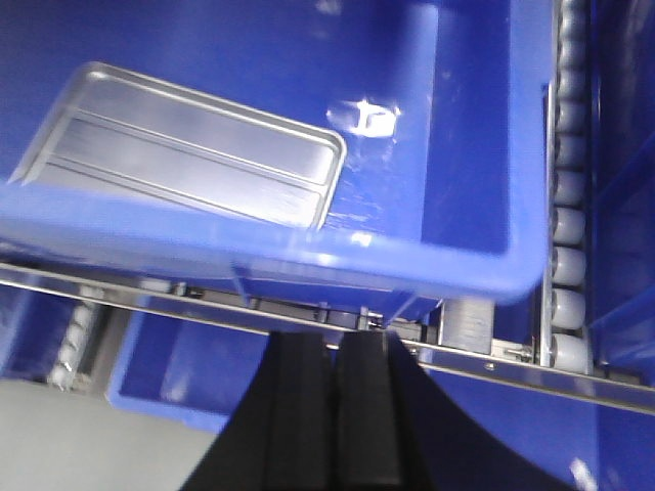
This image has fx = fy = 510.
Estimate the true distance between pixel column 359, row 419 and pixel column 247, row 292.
26.7 cm or so.
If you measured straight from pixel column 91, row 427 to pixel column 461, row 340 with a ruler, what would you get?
Somewhere around 83.3 cm.
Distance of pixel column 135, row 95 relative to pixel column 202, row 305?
~19.2 cm
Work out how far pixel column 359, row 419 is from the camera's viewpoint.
8.3 cm from the camera.
